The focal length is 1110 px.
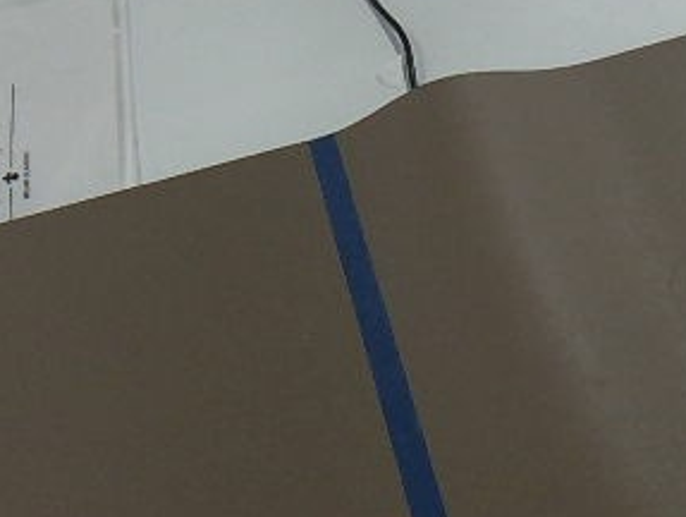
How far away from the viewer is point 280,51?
1.980 feet

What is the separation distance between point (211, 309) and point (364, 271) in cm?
5.2

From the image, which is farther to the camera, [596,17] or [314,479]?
[596,17]

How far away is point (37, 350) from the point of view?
15.12 inches

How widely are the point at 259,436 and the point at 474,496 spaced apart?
0.07 metres

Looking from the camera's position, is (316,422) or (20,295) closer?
(316,422)

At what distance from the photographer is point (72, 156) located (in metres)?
0.58

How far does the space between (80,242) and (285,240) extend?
74 mm

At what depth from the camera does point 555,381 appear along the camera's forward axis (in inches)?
13.30

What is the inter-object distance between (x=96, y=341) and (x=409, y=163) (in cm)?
12.3

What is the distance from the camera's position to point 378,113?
417 millimetres

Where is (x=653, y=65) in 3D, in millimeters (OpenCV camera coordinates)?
(114, -71, 407)

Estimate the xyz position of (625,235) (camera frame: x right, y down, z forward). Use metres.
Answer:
(0.094, -0.008, 0.365)

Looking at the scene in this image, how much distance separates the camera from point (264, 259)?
0.39m

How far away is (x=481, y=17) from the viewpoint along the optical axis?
0.59 metres

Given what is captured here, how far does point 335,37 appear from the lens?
60.4cm

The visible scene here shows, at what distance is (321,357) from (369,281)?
32mm

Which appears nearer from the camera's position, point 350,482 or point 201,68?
point 350,482

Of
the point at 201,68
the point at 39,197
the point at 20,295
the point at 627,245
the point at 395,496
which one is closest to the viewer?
the point at 395,496

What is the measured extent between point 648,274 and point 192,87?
12.36 inches

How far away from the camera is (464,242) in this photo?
376 mm

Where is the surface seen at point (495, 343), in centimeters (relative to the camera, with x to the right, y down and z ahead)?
(4.8, 2.7, 35.0)

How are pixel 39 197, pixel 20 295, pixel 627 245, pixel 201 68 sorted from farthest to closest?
pixel 201 68 → pixel 39 197 → pixel 20 295 → pixel 627 245
